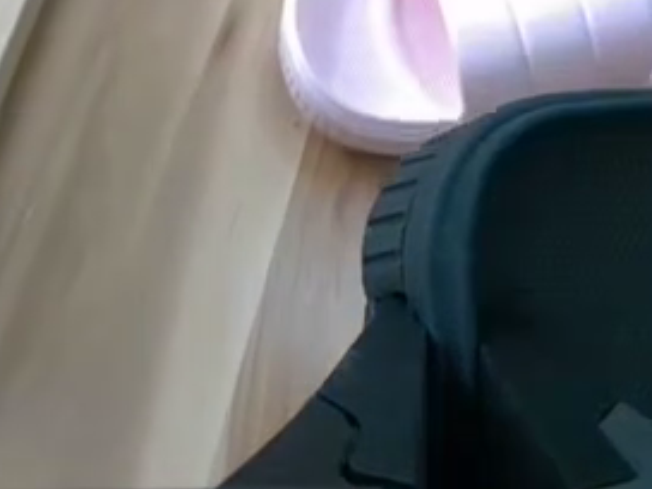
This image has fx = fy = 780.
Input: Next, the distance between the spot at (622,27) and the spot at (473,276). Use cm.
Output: Approximately 19.4 cm
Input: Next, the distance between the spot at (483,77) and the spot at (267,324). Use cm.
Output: Approximately 11.1 cm
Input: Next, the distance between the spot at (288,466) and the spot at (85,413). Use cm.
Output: Approximately 19.4 cm
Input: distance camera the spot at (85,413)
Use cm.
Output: Approximately 24.2 cm
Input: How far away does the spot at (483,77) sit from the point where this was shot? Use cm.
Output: Approximately 26.1 cm
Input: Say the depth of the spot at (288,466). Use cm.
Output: Approximately 6.4 cm
